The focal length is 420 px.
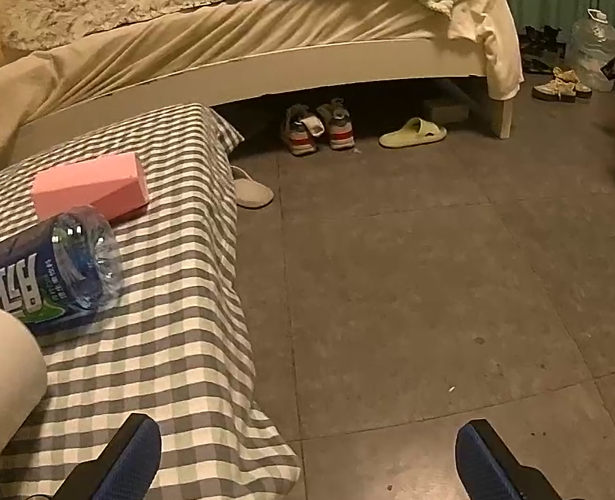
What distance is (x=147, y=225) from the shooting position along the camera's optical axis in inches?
13.27

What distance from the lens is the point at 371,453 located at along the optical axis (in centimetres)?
66.1

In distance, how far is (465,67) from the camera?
1228 mm

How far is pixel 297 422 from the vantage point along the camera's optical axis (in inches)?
28.49

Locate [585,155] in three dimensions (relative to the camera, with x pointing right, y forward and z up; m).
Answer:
(1.046, 1.333, 0.395)

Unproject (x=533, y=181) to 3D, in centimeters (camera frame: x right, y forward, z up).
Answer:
(71.7, 120.8, 23.8)

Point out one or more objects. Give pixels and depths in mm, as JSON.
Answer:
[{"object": "low bed", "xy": [242, 24], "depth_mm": 1124}, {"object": "grey tiled floor", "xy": [448, 271], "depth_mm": 958}]

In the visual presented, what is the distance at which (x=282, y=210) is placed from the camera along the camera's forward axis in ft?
3.98

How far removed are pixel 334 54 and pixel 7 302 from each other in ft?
3.90

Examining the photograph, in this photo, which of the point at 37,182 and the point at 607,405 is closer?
the point at 37,182

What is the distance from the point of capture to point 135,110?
1224 millimetres

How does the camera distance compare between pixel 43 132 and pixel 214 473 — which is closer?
pixel 214 473

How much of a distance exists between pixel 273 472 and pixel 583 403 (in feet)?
2.37

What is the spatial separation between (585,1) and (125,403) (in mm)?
3624

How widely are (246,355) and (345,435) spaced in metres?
0.49

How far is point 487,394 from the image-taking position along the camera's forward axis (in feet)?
2.32

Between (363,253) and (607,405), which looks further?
(363,253)

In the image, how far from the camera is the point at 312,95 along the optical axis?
145.5 cm
